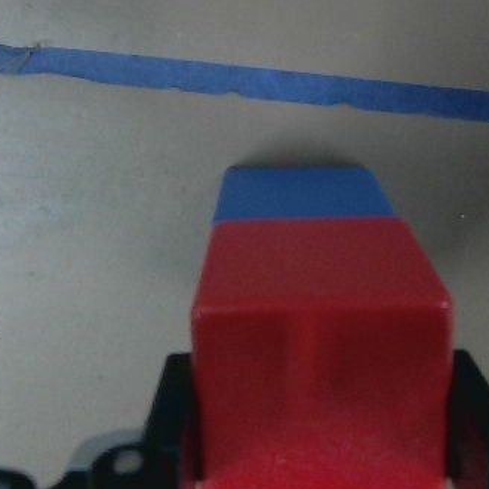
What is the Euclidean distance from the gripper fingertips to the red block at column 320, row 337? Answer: Roughly 34 millimeters.
